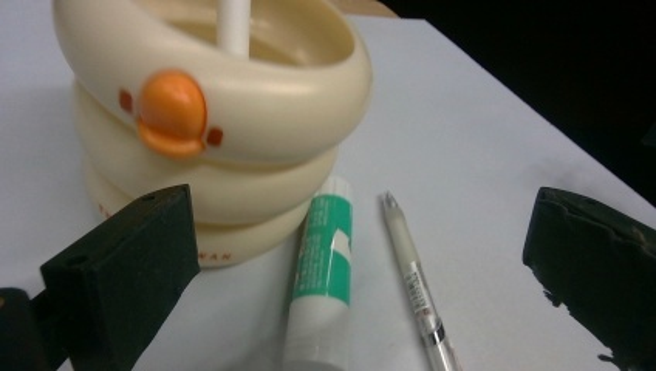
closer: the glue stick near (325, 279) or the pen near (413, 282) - The glue stick
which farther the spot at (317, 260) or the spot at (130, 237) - The spot at (317, 260)
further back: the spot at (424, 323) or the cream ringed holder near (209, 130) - The spot at (424, 323)
